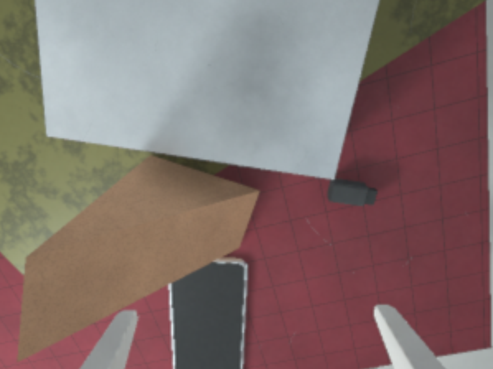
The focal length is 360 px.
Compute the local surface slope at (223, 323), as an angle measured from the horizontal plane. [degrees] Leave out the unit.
0
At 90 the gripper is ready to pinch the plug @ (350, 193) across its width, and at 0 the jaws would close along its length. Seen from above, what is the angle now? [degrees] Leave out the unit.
8
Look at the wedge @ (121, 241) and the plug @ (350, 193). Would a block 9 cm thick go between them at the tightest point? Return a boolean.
false
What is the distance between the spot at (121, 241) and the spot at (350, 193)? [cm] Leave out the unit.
19
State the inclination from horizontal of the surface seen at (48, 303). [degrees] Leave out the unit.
61
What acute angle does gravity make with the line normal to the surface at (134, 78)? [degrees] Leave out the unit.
0
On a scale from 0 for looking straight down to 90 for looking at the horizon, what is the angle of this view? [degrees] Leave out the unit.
18
